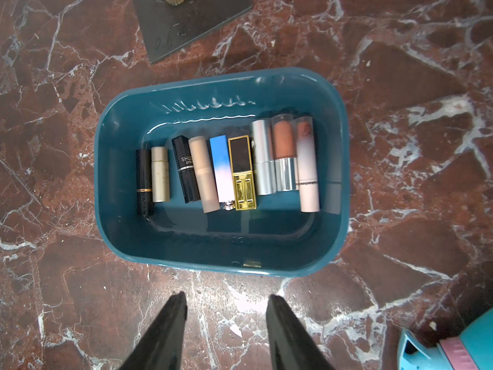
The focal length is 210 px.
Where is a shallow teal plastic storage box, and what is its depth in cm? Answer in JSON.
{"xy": [276, 240], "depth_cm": 23.5}
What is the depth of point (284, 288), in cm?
24.1
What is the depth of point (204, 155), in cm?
24.5
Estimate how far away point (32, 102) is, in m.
0.341
